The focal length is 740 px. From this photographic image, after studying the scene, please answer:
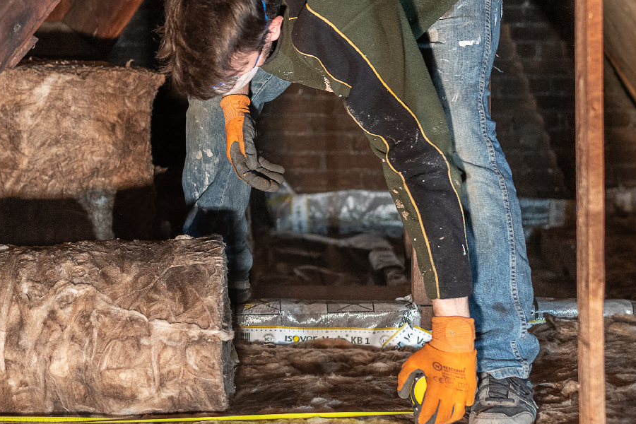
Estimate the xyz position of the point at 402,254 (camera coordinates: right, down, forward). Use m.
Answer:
(0.40, 0.20, 3.64)

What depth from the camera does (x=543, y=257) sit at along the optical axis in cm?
356

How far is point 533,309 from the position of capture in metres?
2.14

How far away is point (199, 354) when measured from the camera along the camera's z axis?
1.56 meters

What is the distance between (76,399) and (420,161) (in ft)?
2.90

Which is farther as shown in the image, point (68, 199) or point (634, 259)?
point (634, 259)

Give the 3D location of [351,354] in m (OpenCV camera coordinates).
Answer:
(0.09, 0.38, 2.02)

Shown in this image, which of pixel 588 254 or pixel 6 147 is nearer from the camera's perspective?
pixel 588 254

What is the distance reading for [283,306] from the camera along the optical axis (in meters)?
2.11

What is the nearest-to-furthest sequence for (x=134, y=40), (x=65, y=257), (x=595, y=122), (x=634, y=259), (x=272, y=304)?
(x=595, y=122) → (x=65, y=257) → (x=272, y=304) → (x=634, y=259) → (x=134, y=40)

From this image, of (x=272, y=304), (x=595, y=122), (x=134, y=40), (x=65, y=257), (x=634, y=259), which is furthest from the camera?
(x=134, y=40)

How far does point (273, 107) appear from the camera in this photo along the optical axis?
402cm

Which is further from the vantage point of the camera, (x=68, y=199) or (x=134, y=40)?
(x=134, y=40)

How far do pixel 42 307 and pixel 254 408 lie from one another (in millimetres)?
518

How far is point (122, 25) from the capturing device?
2730 millimetres

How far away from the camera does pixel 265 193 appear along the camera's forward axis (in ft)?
13.1

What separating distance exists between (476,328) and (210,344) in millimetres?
593

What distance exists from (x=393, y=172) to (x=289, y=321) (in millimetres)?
792

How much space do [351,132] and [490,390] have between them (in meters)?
2.64

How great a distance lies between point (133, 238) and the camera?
8.09 ft

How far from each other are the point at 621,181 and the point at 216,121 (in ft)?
9.81

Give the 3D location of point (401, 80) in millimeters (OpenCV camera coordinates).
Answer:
(151, -240, 1354)

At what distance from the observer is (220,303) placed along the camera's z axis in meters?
1.57
